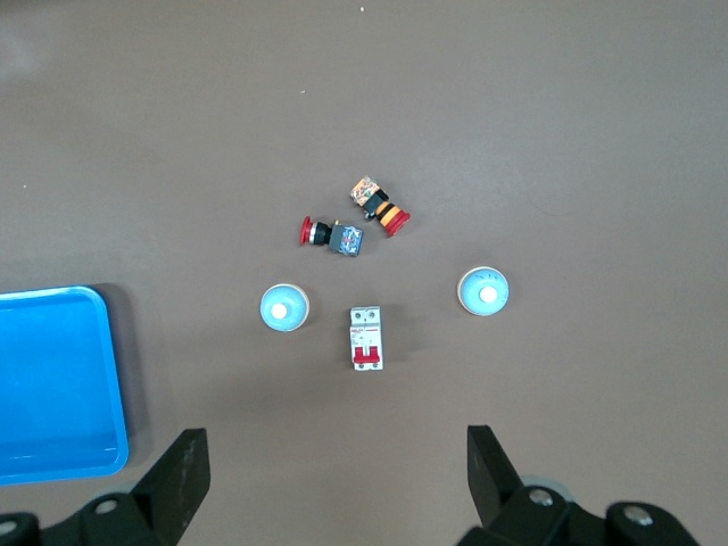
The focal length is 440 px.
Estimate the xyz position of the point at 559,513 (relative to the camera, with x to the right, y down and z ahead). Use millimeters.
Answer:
(43, 54, 98)

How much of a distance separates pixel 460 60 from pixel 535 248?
25.8cm

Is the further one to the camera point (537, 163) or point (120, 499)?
point (537, 163)

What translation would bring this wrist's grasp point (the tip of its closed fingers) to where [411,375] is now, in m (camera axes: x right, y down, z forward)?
(0.071, 0.077, 0.430)

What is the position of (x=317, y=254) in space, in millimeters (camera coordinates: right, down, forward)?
(-65, -27, 586)

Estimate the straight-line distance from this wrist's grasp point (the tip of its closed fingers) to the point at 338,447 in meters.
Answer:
0.48

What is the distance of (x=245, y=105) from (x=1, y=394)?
21.07 inches

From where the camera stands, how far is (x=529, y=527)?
94 mm

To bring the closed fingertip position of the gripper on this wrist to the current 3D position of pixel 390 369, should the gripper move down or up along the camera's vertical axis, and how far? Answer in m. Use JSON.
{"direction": "down", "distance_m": 0.067}

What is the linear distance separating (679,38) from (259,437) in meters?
0.75

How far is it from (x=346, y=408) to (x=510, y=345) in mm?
237

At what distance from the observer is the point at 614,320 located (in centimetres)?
57.3

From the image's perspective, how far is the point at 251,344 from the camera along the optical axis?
0.60 m

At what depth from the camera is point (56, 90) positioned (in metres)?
0.58

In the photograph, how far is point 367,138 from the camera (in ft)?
1.87

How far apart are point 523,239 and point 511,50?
238 millimetres

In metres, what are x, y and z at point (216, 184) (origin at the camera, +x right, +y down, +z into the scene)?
(-0.200, -0.120, 0.584)

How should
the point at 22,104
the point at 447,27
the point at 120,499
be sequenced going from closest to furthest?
1. the point at 120,499
2. the point at 447,27
3. the point at 22,104

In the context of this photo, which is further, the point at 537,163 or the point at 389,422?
the point at 389,422

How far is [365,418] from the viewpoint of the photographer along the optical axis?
60.1 centimetres

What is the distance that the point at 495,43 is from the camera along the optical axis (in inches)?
21.67

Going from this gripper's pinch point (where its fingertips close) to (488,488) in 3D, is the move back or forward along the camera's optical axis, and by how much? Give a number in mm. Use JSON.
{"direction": "back", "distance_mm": 41}

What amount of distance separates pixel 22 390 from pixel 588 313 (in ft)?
2.59

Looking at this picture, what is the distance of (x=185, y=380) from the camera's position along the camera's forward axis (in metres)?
0.61

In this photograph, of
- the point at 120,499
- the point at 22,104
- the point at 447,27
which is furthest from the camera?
the point at 22,104

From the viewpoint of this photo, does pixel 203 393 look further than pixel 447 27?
Yes

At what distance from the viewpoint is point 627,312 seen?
0.57m
